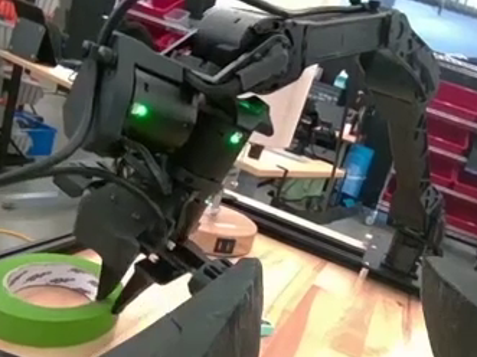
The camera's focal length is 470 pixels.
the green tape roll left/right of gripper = left
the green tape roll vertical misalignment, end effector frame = 16.3cm down
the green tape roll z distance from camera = 36.7cm
